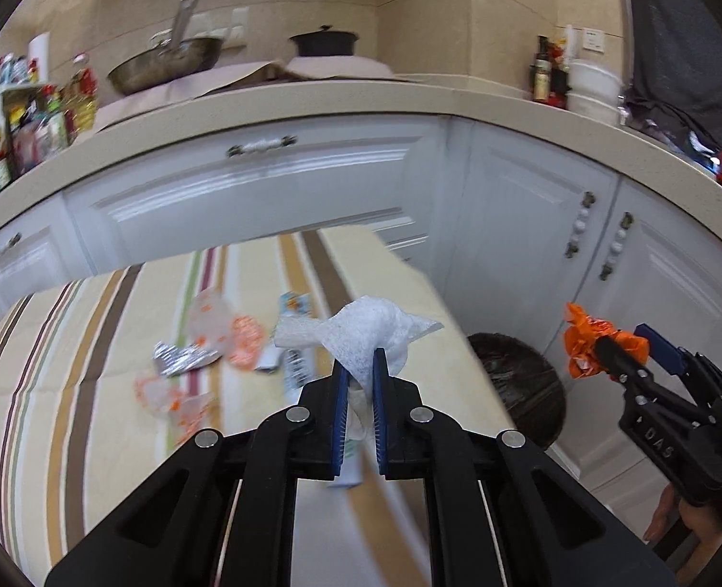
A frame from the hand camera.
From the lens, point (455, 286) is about 75.7 cm away.
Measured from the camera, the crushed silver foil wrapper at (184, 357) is 21.9 cm away.
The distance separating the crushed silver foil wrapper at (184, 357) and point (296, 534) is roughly 16.9 cm.
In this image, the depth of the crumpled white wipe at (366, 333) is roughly 12.8 cm.
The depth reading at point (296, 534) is 13.2 cm.
